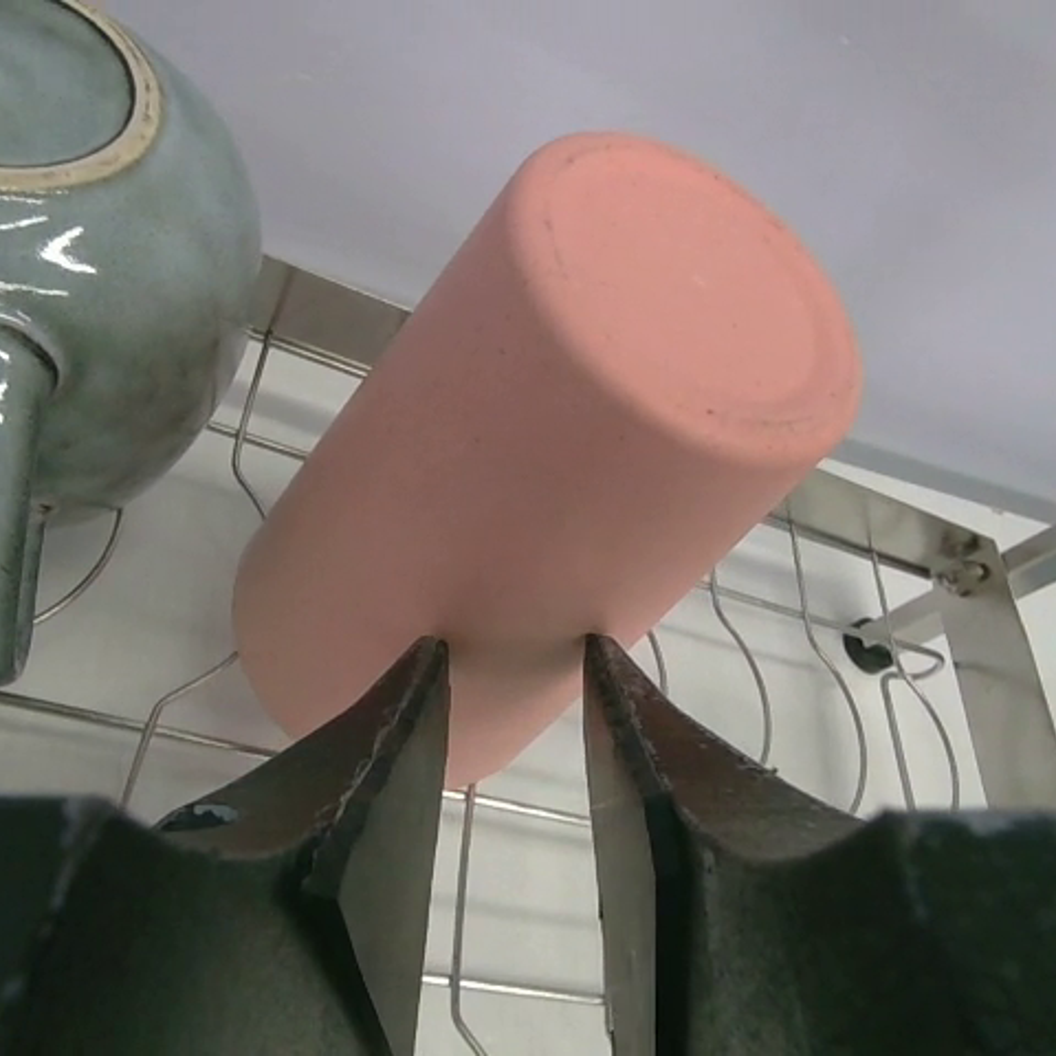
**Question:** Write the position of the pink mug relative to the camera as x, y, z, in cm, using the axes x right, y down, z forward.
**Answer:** [1.3, -2.0, 10.4]

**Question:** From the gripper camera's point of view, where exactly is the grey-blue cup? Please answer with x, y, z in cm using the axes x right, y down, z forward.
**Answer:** [-7.1, -4.7, 12.6]

